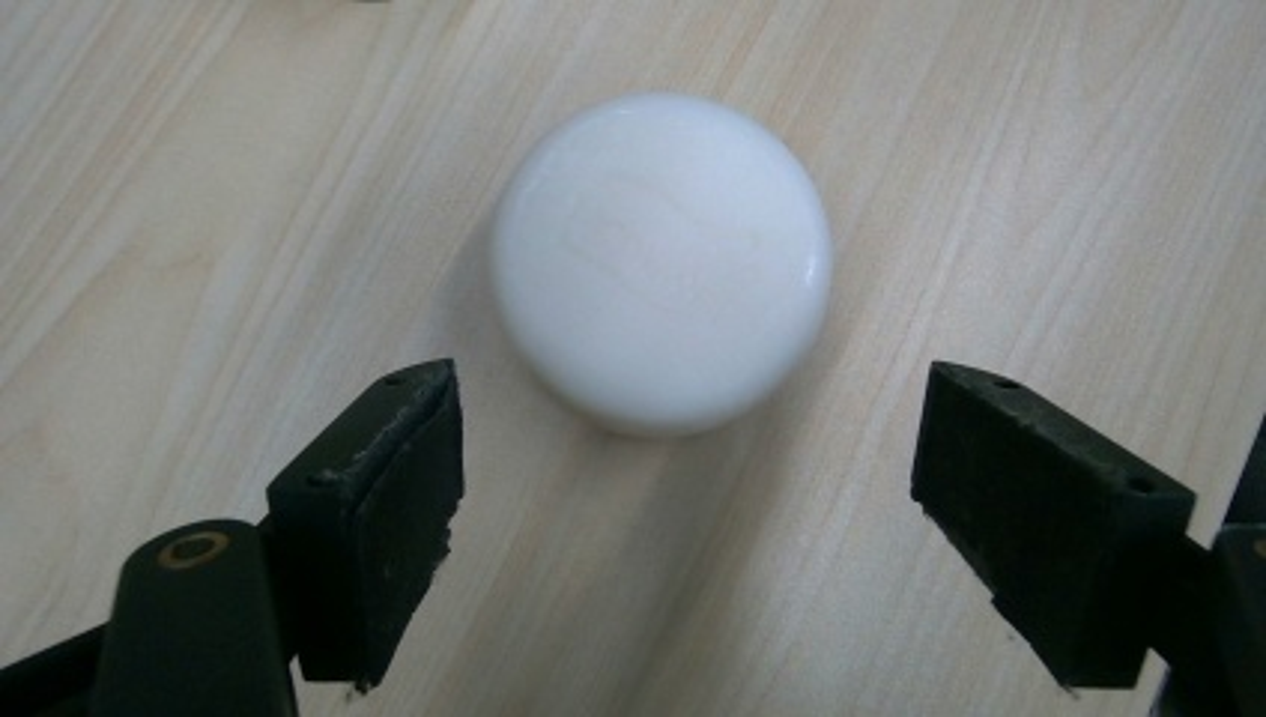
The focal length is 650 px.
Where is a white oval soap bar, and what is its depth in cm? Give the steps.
Location: (661, 234)
Edge pixels: (543, 379), (782, 140)
Size in pixels = sqrt((782 - 543)**2 + (379 - 140)**2) = 338 px
Real size ~ 6.4 cm
Depth = focal length * real size / size in pixels = 650 * 6.4 / 338 = 12.3 cm
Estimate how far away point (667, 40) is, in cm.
15.8
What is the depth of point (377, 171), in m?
0.153
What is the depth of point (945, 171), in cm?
15.5
